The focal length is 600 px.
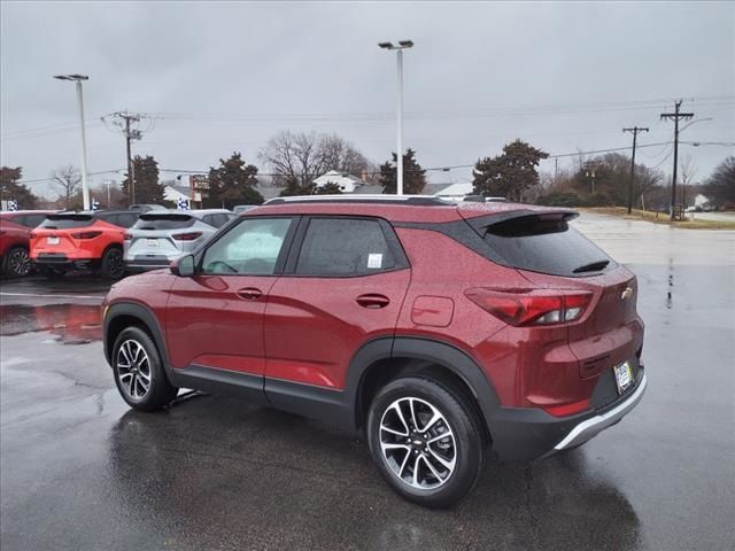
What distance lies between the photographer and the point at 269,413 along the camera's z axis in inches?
194

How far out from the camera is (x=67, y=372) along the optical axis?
20.9 feet

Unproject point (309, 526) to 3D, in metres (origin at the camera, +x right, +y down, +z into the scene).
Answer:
(-0.31, 1.36, 3.23)

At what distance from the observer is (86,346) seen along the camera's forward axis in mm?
7516

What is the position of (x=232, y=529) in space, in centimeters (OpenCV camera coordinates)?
(-73, 138, 322)

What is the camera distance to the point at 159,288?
15.4 feet

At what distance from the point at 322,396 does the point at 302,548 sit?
0.93m

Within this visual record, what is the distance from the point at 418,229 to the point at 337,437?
1.82 meters

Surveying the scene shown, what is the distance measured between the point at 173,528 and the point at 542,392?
211 cm

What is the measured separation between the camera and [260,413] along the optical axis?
495 centimetres

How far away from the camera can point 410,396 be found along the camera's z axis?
11.0 ft

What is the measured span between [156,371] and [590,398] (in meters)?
3.31

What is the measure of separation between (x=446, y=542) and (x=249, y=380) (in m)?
1.73

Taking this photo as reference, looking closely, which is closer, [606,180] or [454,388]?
[454,388]

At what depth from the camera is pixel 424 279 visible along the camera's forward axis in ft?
10.8

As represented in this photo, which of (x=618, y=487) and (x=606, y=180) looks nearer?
(x=618, y=487)

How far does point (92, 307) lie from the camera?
34.4 ft

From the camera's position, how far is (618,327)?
3.46 m

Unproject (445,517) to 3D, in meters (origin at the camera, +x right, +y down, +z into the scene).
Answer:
(0.43, 1.33, 3.28)

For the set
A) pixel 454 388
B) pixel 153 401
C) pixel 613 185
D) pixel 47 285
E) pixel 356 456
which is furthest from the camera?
pixel 613 185

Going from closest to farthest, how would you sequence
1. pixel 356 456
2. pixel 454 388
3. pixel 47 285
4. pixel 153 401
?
1. pixel 454 388
2. pixel 356 456
3. pixel 153 401
4. pixel 47 285

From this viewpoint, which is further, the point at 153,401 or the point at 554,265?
the point at 153,401

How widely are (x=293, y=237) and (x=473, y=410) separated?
1.65m
